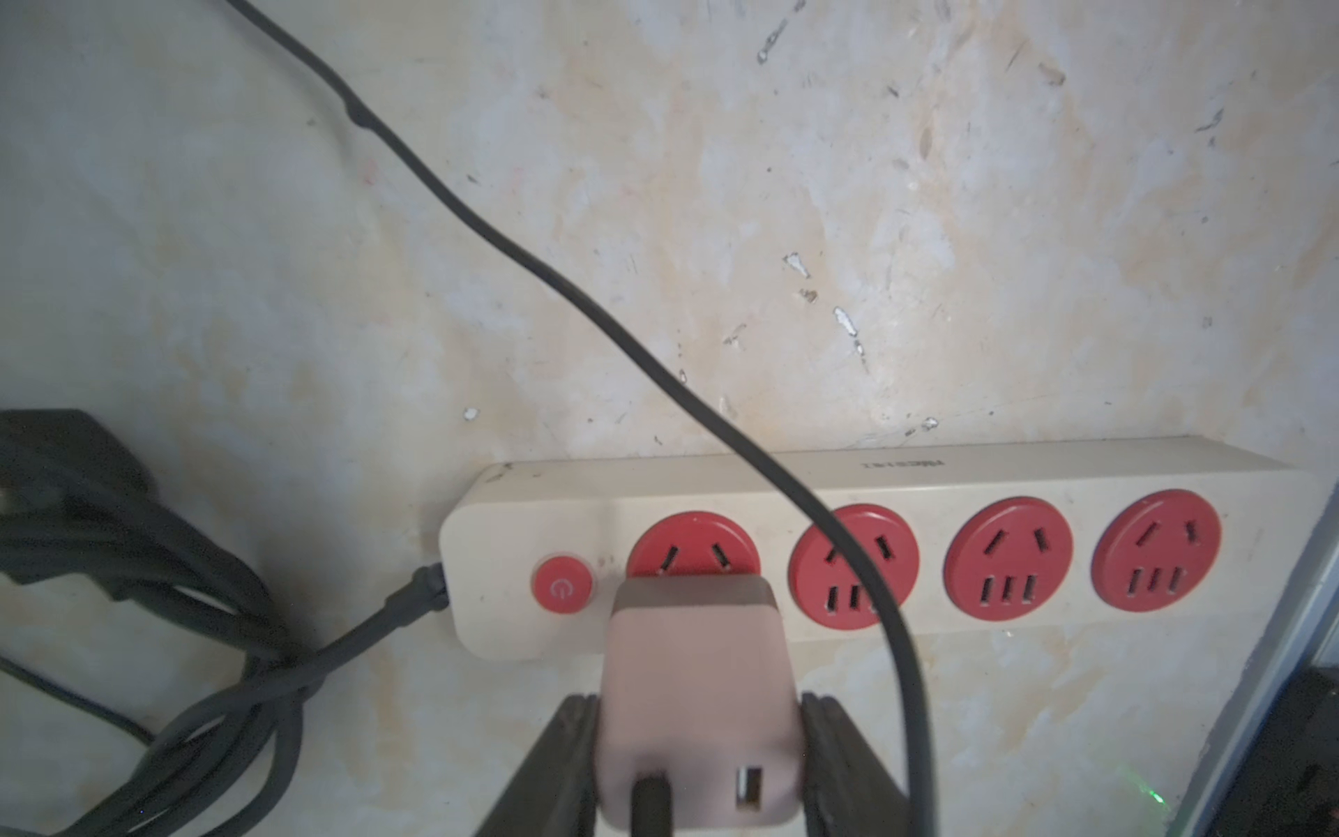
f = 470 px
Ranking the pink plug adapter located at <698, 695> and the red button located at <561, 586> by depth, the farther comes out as the red button.
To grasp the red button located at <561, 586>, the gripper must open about 15 millimeters.
